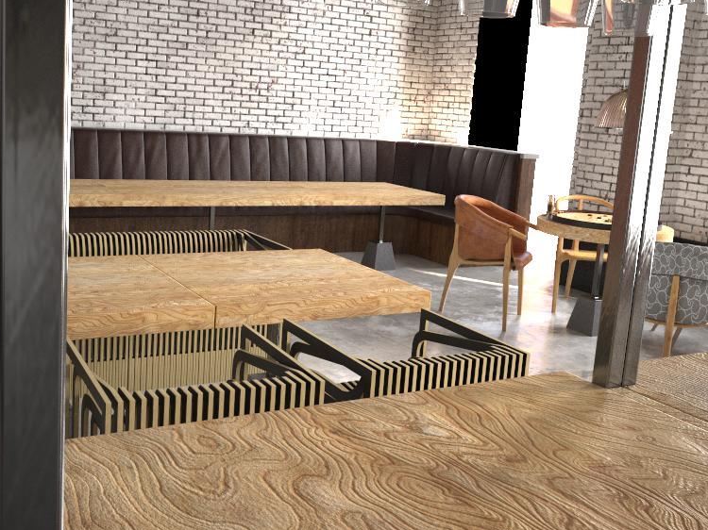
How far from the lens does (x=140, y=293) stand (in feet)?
10.6

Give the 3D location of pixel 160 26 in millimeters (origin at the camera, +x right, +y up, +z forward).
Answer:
(-1914, 2364, 8154)

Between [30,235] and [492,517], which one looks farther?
[492,517]

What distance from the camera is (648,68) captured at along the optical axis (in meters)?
1.51

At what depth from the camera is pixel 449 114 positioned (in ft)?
31.9

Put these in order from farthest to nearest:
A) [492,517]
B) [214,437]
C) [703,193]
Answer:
[703,193]
[214,437]
[492,517]

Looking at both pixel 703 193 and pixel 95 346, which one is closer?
pixel 95 346

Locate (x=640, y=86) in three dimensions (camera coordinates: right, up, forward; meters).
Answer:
(0.52, 0.32, 1.52)

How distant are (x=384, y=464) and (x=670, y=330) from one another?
383 centimetres

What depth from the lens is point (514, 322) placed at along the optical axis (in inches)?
249

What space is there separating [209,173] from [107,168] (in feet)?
3.31

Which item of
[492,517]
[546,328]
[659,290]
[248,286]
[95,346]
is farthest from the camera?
[546,328]

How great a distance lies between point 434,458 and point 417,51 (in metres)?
9.00

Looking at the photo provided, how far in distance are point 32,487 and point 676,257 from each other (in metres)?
4.53

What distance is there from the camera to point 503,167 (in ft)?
27.2

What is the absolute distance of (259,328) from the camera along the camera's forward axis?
4594mm

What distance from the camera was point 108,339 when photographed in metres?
4.15

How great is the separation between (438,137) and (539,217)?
3967 mm

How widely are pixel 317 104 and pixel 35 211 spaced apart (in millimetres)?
8965

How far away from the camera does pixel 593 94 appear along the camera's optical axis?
7.43 m

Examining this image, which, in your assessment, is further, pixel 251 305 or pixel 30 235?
pixel 251 305

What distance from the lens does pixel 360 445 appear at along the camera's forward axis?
49.7 inches

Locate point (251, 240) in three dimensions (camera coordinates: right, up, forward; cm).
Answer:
(-61, 14, 493)
